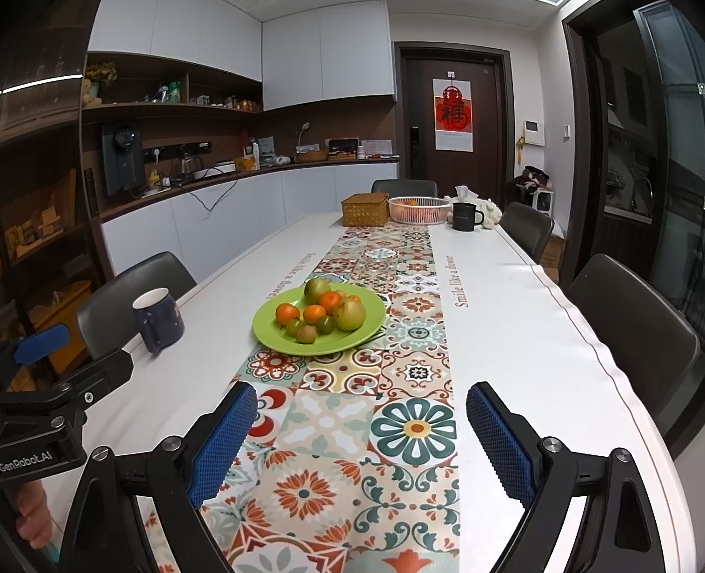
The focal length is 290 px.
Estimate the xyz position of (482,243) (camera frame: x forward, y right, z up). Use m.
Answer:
(0.824, 0.401, 0.138)

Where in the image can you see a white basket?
(419,210)

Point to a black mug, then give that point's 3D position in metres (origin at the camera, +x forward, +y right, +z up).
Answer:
[465,216], at (0.934, 0.394, 0.252)

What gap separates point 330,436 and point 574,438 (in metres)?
0.277

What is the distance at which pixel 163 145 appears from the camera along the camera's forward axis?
1337mm

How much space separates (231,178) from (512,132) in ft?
6.913

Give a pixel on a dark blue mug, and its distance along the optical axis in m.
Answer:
(159, 319), 0.403 m

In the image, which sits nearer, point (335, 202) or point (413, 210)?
point (413, 210)

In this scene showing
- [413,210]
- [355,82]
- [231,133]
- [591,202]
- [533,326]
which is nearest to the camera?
[533,326]

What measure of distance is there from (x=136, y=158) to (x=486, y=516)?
70.98 inches

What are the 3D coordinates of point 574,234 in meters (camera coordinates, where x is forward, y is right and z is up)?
(1.512, 1.507, 0.384)

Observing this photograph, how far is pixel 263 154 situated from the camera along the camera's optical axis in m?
2.297

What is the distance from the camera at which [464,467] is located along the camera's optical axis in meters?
0.219

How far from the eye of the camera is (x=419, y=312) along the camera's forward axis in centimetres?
48.4

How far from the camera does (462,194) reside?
3.513 ft

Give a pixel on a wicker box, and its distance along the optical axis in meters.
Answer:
(366, 209), 1.026 meters

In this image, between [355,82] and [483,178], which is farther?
[483,178]

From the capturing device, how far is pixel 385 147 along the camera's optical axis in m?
2.078

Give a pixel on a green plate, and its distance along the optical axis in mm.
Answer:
(274, 340), 408 mm

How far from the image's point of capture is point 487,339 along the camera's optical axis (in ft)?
1.304

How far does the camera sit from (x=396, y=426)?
0.905 feet

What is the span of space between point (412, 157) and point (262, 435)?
2446 millimetres
